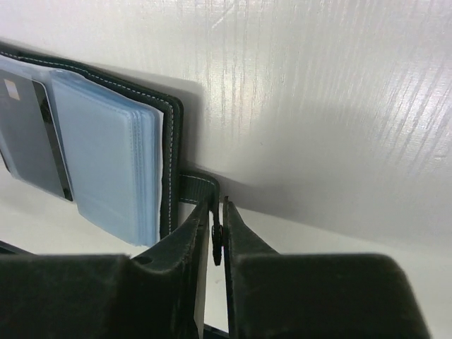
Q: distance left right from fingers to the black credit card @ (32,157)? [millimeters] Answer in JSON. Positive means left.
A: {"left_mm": 125}
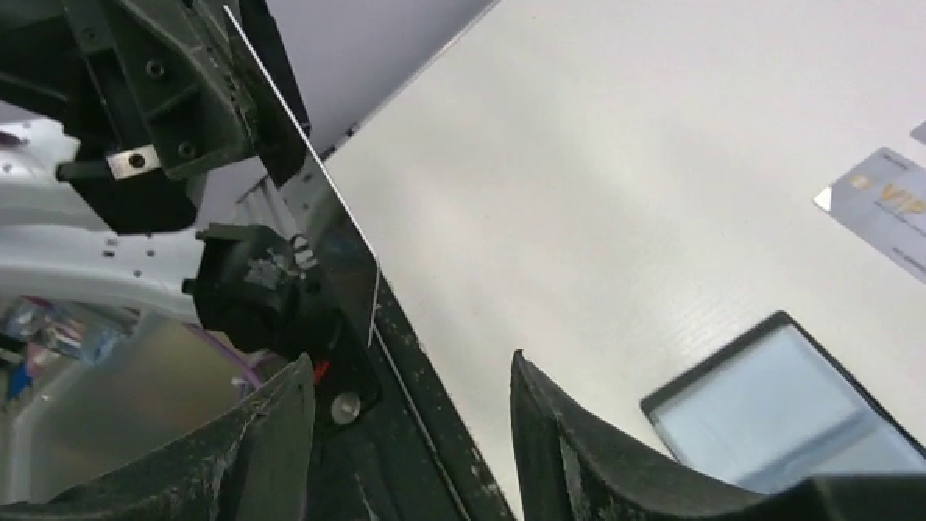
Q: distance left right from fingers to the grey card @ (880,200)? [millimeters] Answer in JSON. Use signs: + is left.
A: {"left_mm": -278}
